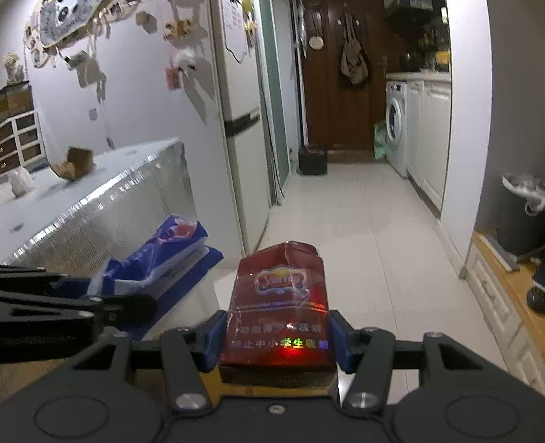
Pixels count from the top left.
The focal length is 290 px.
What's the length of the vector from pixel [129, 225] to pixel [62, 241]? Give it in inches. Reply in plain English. I'd say 5.4 in.
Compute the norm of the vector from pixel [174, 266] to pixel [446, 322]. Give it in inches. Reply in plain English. Just about 44.3 in.
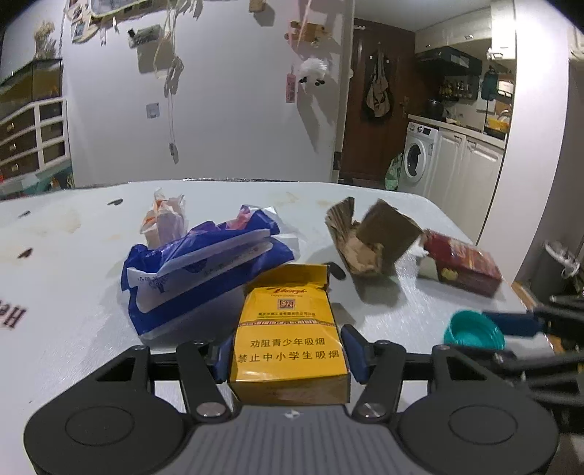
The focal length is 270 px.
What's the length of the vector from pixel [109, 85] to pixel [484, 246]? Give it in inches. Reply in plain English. I'd say 82.6 in.
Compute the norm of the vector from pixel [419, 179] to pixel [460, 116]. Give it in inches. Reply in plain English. Just about 35.3 in.
